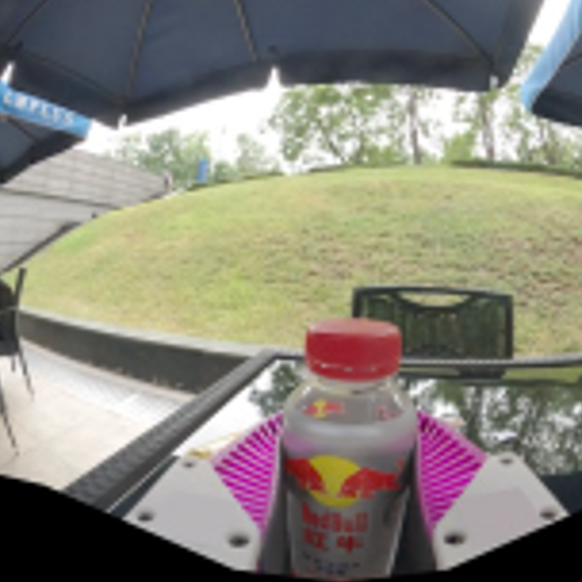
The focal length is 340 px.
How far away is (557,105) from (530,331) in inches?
76.55

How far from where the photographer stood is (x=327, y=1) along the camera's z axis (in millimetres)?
1147

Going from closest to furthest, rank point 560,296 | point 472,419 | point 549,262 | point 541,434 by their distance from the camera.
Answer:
point 541,434
point 472,419
point 560,296
point 549,262

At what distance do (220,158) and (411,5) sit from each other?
415.4 centimetres

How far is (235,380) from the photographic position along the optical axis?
1.801 feet

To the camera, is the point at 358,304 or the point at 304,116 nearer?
the point at 358,304

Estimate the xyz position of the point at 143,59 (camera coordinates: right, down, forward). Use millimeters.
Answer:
(-1007, -1422, 1567)

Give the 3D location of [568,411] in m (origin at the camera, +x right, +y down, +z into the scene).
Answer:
(0.394, 0.186, 0.337)

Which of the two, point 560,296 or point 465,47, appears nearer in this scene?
point 465,47

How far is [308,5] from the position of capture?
1.191 m

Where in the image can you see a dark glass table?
(545, 426)

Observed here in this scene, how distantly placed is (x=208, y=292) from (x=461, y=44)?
10.288 feet

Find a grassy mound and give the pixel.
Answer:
(335, 235)

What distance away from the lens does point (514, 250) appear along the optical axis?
3122 mm

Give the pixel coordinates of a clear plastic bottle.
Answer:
[346, 457]

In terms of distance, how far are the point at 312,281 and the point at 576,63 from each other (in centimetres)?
296.9

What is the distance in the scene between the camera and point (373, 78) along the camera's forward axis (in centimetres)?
144.9

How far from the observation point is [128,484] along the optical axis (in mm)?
248

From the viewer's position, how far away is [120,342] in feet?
8.199

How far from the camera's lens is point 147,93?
6.211 ft
